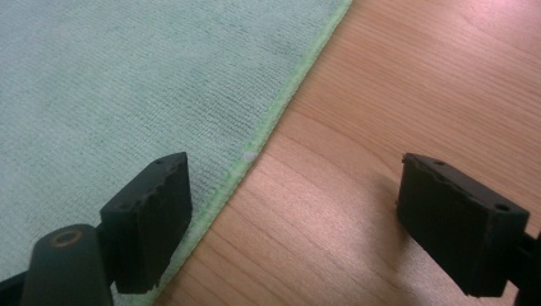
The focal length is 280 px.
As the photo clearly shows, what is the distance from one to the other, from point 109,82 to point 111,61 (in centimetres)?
1.2

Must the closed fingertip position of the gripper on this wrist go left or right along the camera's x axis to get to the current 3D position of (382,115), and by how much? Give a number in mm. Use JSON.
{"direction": "right", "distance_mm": 40}

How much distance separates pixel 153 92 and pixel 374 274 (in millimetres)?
116

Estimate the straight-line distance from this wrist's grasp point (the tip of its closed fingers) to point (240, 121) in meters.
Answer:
0.030

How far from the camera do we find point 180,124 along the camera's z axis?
0.119 meters

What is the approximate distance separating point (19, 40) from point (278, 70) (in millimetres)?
133

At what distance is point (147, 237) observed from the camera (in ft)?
0.209

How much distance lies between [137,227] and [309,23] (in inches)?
5.01

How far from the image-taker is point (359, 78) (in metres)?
0.128

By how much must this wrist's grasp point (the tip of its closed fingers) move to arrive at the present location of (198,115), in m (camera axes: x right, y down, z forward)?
(-0.040, -0.023, 0.008)

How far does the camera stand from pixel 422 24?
5.58 inches

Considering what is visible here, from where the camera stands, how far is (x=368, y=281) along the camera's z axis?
0.306 ft

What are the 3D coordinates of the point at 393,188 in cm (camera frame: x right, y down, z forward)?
(4.7, 1.4, 10.6)

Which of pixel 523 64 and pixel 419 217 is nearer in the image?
pixel 419 217

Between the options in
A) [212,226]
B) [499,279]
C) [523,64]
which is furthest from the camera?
[523,64]

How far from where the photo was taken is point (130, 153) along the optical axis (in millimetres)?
113

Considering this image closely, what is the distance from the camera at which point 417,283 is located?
9.2cm

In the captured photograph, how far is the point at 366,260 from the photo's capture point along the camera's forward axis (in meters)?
0.096

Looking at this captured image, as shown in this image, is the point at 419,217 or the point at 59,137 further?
the point at 59,137

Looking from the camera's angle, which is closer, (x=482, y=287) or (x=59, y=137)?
(x=482, y=287)

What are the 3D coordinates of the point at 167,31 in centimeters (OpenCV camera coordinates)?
(-5.2, -6.2, 14.1)

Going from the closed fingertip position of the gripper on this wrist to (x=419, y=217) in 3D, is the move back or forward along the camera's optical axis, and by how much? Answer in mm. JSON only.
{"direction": "back", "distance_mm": 34}

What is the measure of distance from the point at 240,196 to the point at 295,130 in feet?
0.118

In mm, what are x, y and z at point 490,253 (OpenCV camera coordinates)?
(47, 22, 59)

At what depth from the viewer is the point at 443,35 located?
0.139 metres

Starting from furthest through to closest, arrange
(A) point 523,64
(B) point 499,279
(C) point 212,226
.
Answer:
(A) point 523,64 → (C) point 212,226 → (B) point 499,279
